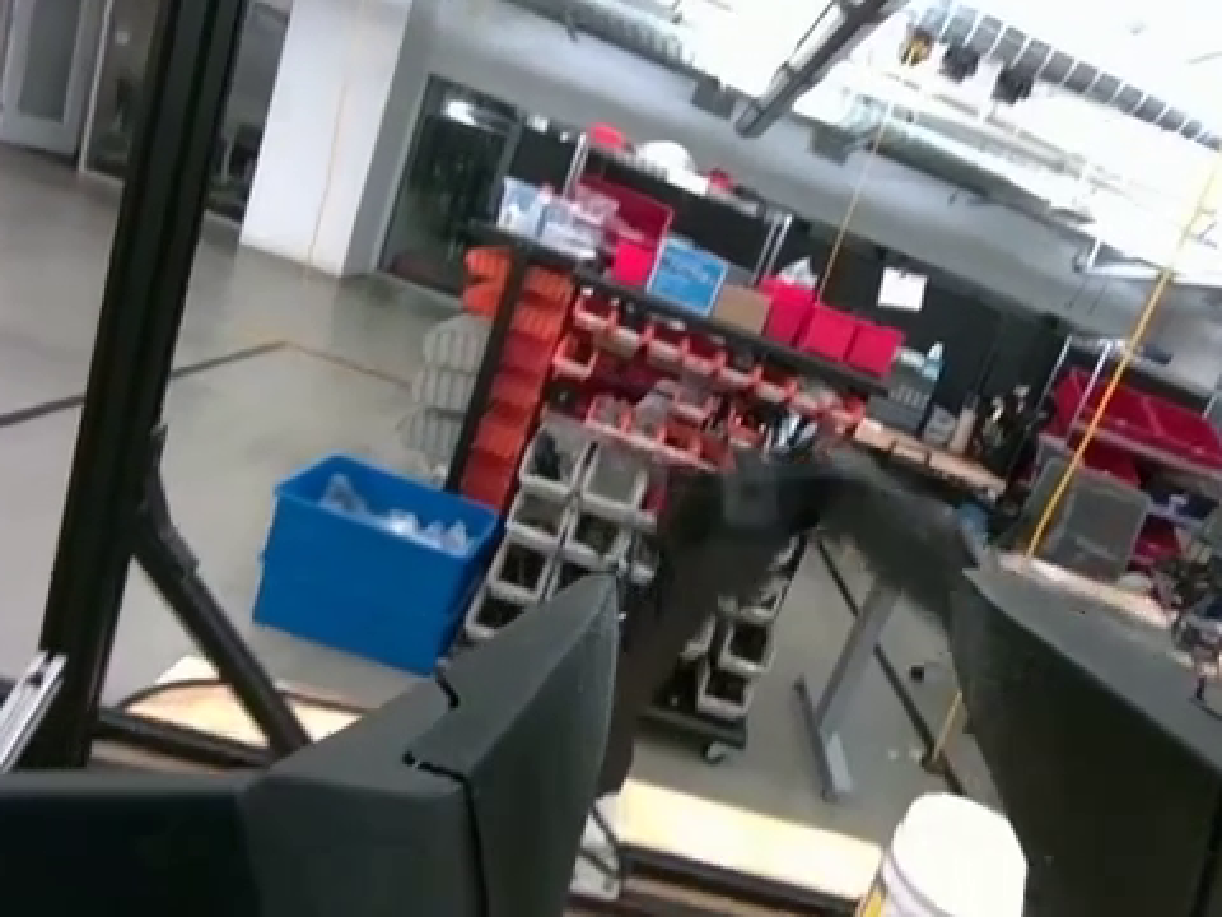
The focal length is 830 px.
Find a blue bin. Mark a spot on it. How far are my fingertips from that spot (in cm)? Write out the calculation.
Where the fingertips would meet: at (780, 602), depth ≈ 10.9 cm
Blue bin: at (360, 589), depth ≈ 218.3 cm
Ahead = object depth − fingertip depth = 218.3 − 10.9 = 207.4 cm
Right of the fingertips ≈ -91.5 cm
Down from the fingertips ≈ 32.0 cm
Straight-line distance = √(ahead² + right² + down²) = √(207.4² + (-91.5)² + 32.0²) = 228.9 cm
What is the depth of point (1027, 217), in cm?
488.5
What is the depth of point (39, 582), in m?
2.020
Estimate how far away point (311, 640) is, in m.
2.207
